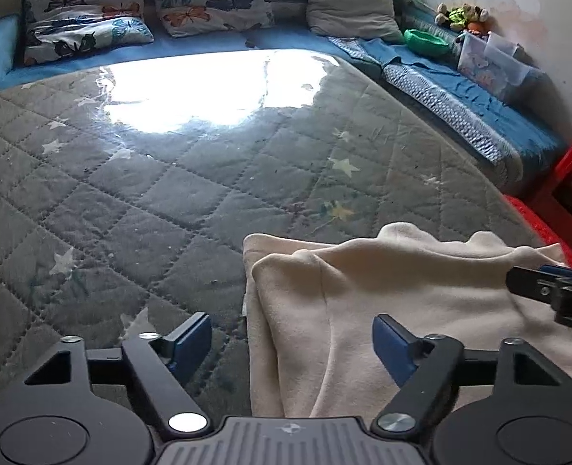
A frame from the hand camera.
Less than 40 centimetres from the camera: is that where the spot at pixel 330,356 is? yep
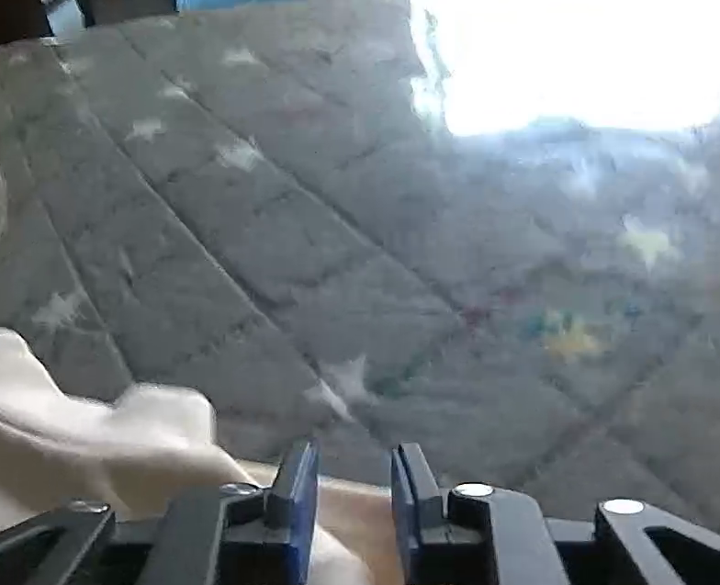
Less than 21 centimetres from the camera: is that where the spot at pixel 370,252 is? nope
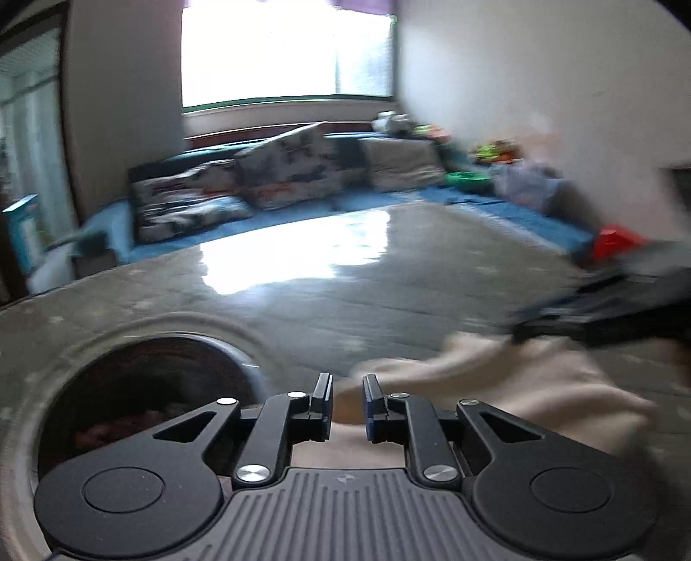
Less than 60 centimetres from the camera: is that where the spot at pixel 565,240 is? nope
